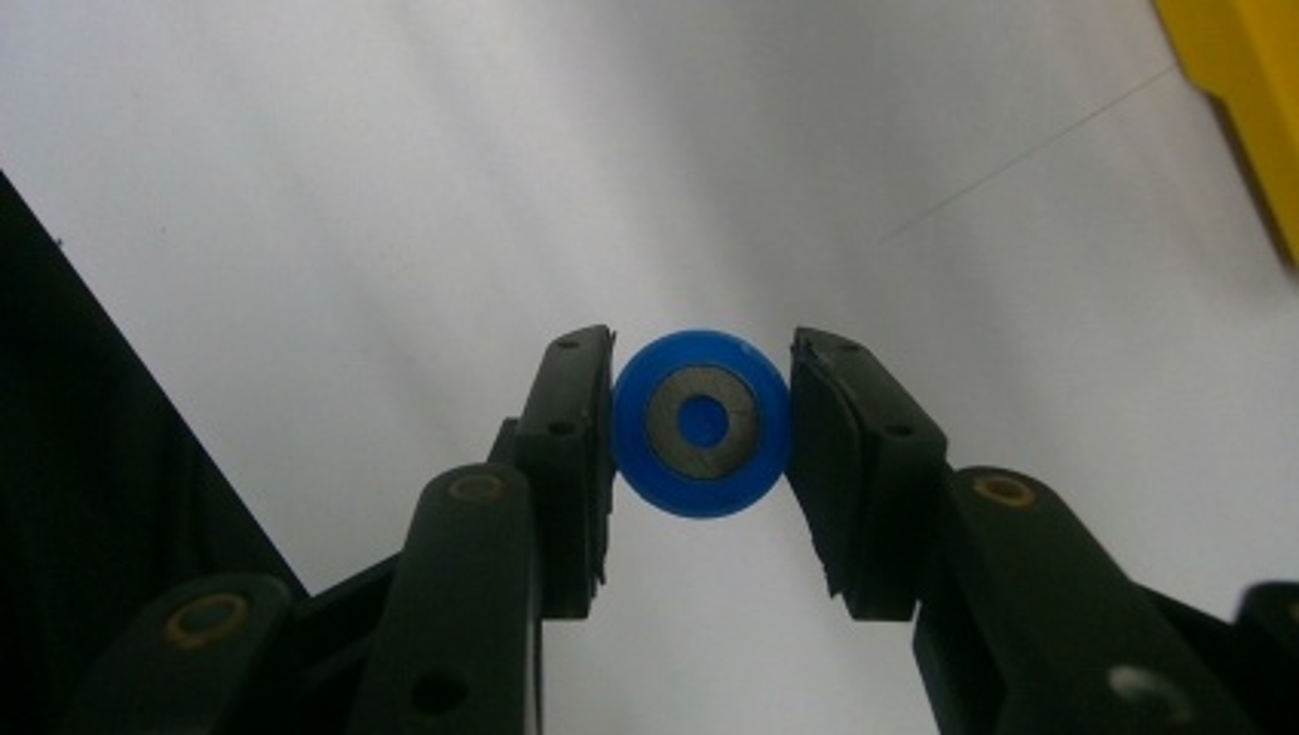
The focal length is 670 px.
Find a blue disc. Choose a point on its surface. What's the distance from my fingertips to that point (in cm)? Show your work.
Where the fingertips would meet: pixel (700, 406), depth ≈ 11.2 cm
Blue disc: pixel (700, 393), depth ≈ 8.9 cm
Forward = object depth − fingertip depth = 8.9 − 11.2 = -2.3 cm
Right of the fingertips ≈ -0.2 cm
Down from the fingertips ≈ -0.3 cm
Total distance = √(forward² + right² + down²) = √((-2.3)² + (-0.2)² + (-0.3)²) = 2.3 cm
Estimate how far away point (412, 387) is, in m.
0.203
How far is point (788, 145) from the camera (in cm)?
19.4
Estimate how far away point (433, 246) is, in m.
0.197
